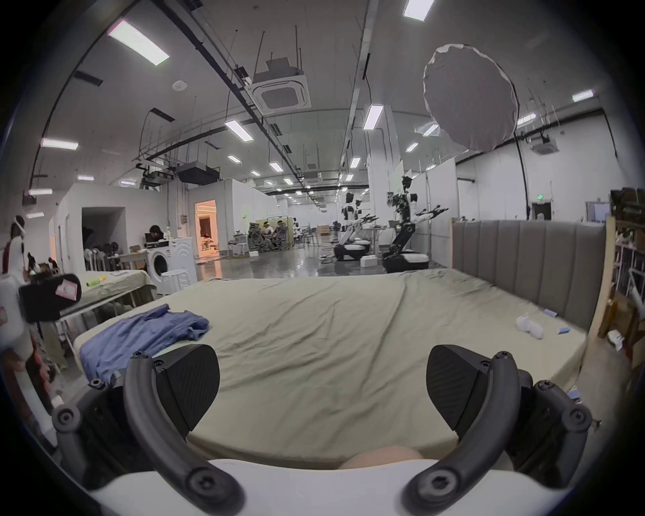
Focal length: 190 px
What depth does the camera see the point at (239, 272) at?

4.060 m

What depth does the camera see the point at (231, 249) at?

6.706 m

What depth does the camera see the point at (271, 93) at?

2.445 m

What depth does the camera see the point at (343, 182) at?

8.214 m

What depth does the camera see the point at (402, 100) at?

4.756 m

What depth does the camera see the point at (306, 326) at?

0.620 m

